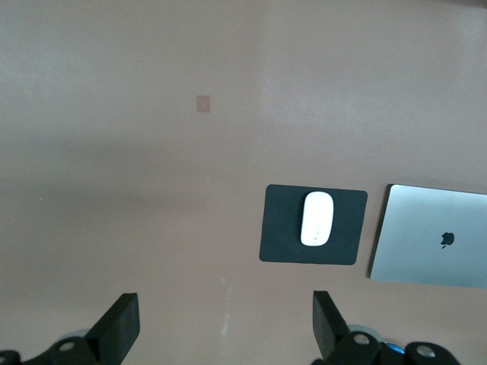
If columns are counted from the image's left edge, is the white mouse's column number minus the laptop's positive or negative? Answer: negative
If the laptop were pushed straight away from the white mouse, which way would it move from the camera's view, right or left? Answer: right
